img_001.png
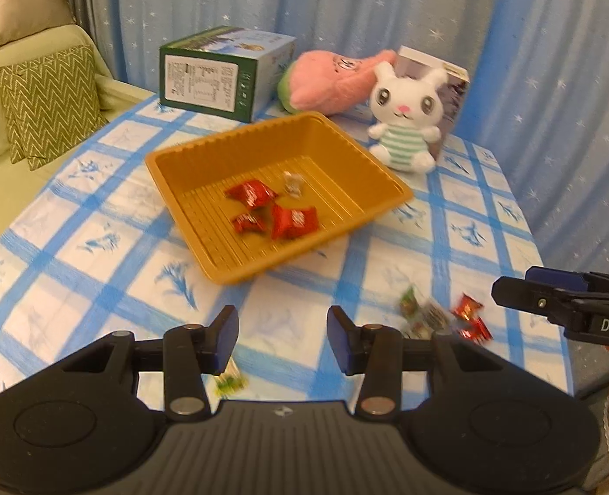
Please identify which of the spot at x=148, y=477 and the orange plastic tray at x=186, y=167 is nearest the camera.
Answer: spot at x=148, y=477
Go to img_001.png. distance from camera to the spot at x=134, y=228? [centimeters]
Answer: 36.4
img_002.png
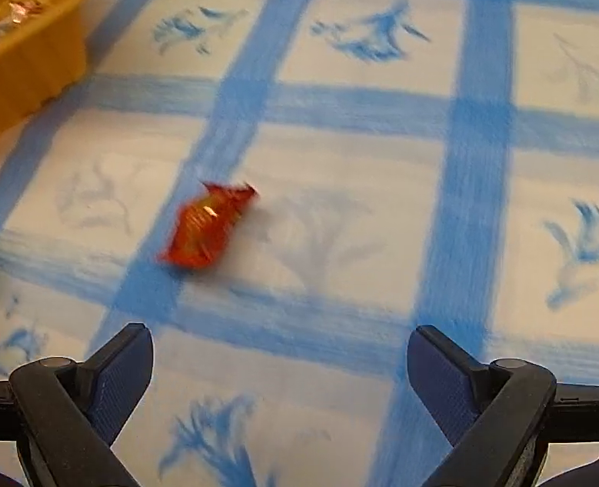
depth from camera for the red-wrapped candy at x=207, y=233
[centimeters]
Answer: 22.8
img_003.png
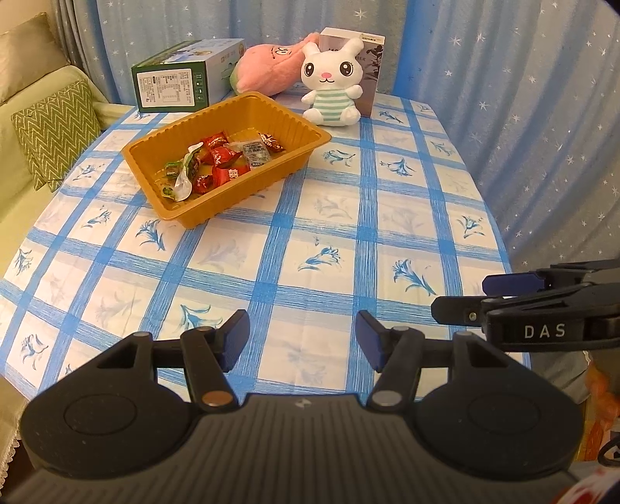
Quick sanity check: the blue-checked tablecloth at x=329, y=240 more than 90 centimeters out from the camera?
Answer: No
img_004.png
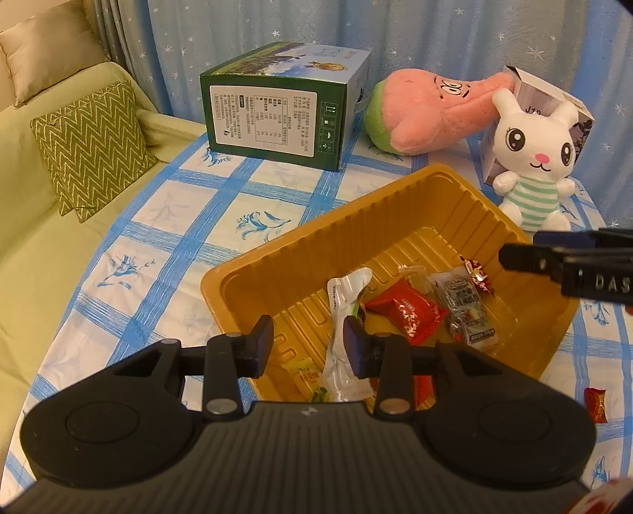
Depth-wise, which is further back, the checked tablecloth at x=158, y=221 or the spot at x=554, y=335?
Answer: checked tablecloth at x=158, y=221
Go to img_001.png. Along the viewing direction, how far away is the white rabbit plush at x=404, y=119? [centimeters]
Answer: 47.8
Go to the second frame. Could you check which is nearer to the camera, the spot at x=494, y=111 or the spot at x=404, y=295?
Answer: spot at x=404, y=295
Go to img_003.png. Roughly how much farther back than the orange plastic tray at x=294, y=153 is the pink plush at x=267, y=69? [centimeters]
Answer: 16.5
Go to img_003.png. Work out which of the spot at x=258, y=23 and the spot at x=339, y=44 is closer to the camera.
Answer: spot at x=339, y=44
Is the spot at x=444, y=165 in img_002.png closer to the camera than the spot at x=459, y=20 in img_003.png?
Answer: Yes
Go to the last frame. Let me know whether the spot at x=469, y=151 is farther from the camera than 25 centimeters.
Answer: Yes
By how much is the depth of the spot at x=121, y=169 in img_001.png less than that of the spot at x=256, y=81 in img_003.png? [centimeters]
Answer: 12.1
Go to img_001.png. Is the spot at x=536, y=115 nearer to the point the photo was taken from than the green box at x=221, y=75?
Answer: No
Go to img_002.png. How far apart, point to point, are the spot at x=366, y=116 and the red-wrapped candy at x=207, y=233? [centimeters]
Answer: 9.6
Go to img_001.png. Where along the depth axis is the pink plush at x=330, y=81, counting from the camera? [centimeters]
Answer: 54.6
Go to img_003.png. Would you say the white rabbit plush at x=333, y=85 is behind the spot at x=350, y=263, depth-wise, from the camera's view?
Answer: Yes
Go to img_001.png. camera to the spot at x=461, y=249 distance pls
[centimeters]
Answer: 44.1
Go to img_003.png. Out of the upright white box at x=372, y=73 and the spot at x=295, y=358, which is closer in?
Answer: spot at x=295, y=358
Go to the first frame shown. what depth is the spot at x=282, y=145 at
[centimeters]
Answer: 46.9
